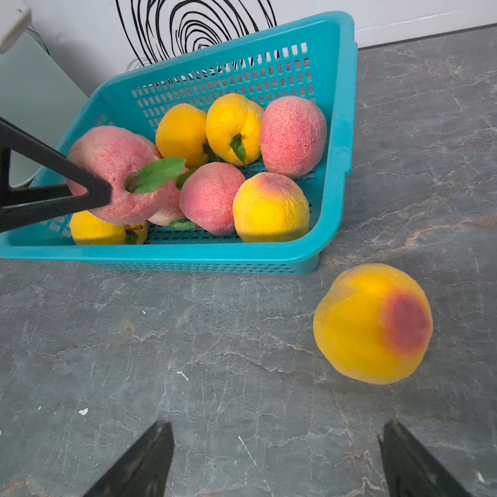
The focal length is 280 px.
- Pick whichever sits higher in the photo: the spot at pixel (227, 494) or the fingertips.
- the fingertips
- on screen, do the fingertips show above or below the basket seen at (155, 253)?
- below
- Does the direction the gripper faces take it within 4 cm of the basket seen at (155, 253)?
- no
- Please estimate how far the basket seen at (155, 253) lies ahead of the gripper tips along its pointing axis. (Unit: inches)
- 4.7 in
